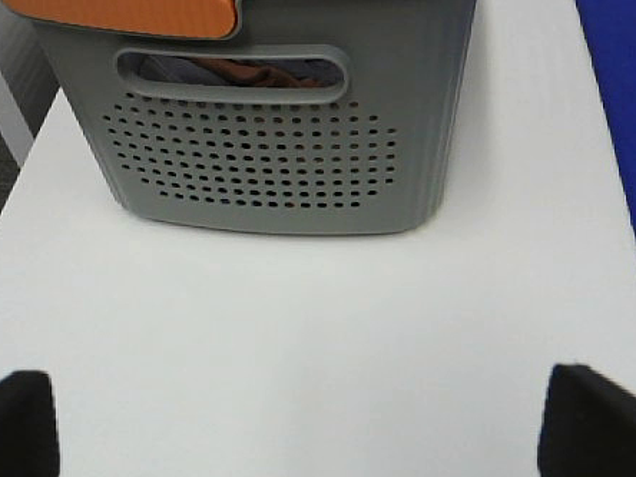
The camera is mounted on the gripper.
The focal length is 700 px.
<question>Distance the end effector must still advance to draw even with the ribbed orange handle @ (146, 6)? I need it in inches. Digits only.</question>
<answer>9.8</answer>
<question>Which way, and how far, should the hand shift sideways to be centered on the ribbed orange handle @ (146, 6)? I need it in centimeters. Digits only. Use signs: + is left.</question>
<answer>6.8</answer>
